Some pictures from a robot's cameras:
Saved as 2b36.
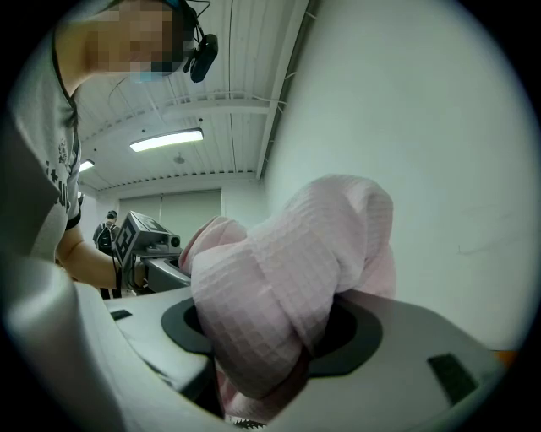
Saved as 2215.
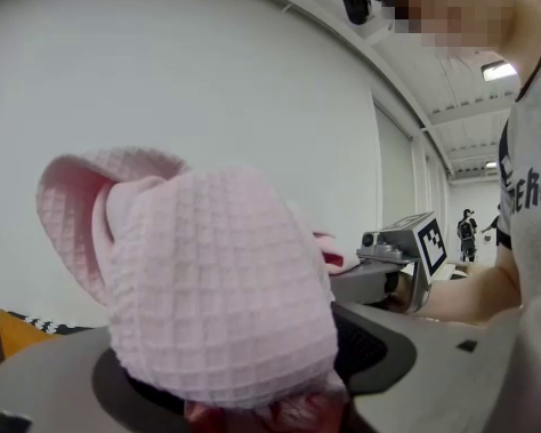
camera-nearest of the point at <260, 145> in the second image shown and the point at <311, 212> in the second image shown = The point at <260, 145> in the second image shown.
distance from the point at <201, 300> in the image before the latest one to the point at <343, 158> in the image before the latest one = 0.80 meters.
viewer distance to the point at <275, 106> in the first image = 1.32 meters.
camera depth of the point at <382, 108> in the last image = 1.64 meters.
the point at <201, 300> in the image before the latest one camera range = 0.06 meters.
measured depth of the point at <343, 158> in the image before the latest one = 0.62 meters.
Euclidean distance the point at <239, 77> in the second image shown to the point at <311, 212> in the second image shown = 0.76 meters.
